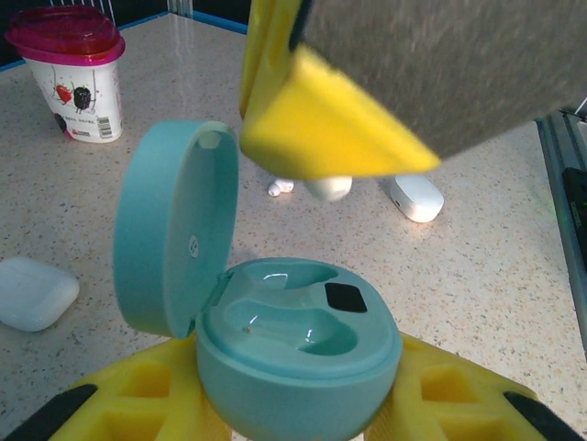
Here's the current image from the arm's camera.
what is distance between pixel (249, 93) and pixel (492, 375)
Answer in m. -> 0.077 metres.
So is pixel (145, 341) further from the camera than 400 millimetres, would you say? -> No.
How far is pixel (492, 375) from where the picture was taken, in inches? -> 2.6 inches.
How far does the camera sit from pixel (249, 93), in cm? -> 8.4 centimetres.
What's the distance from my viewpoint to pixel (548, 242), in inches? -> 14.4 inches.
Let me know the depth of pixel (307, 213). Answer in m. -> 0.349 metres.
